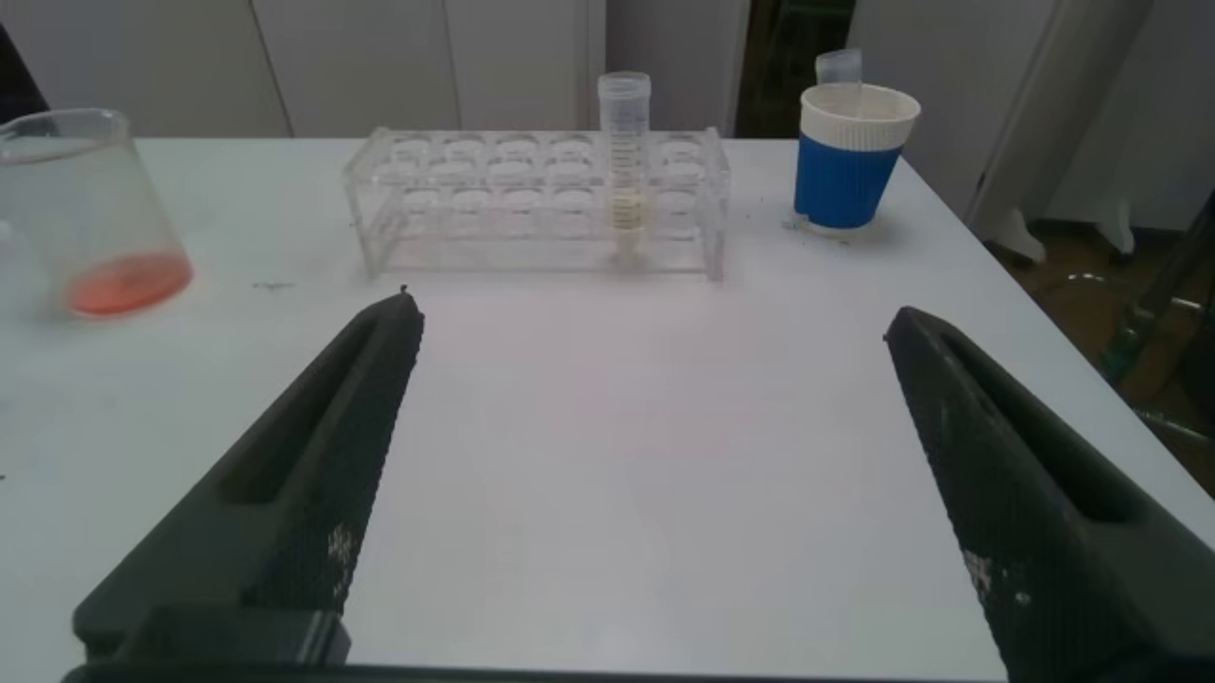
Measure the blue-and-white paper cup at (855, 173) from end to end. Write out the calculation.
True size ≈ 10.4 cm
Endpoints: (852, 232), (862, 85)
Apparent size = √((862 - 852)² + (232 - 85)²) = 147 px
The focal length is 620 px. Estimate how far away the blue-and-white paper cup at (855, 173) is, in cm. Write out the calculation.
Distance = focal length × true size / apparent size = 620 × 10.4 / 147 = 43.9 cm
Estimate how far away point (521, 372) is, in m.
0.344
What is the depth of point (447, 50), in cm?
127.7
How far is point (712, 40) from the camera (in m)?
1.143
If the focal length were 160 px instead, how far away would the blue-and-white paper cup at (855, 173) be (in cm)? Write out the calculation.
Distance = focal length × true size / apparent size = 160 × 10.4 / 147 = 11.3 cm
